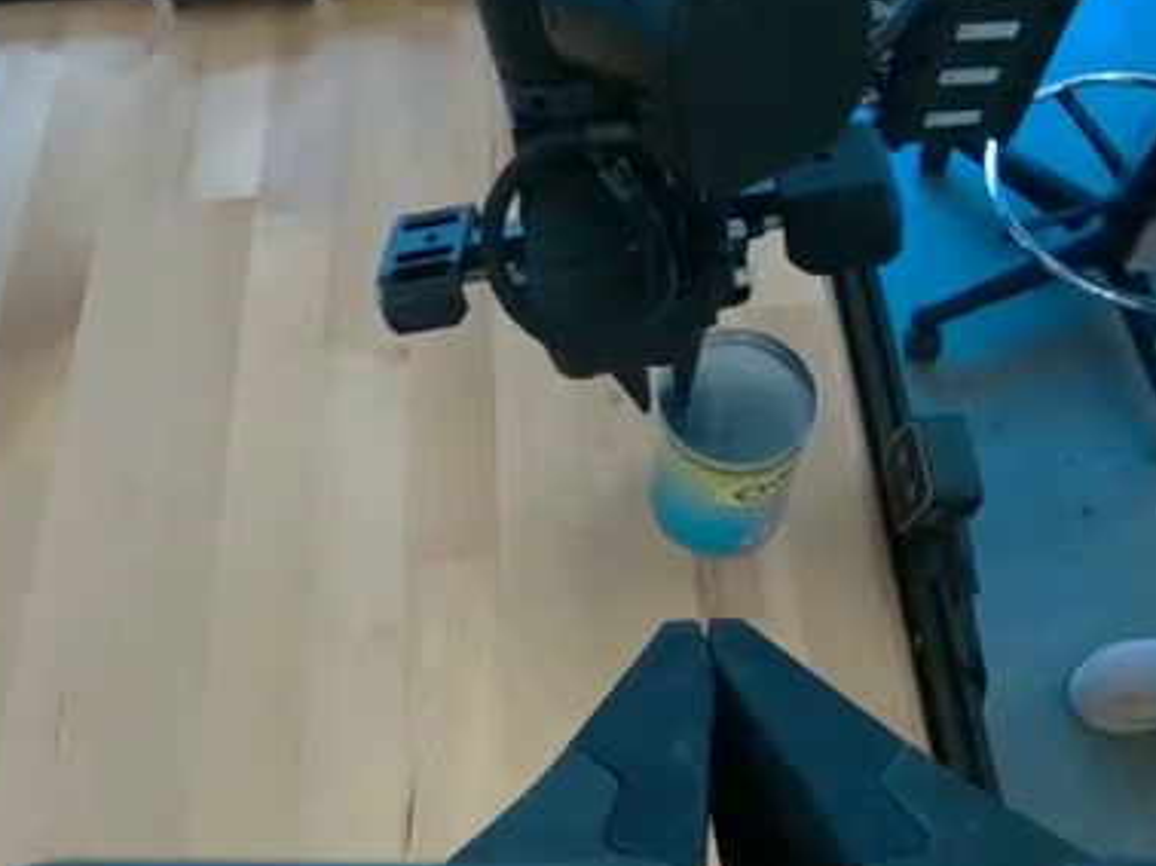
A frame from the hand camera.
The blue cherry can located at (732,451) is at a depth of 16.3 inches.
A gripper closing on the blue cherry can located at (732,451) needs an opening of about 2.2 inches.
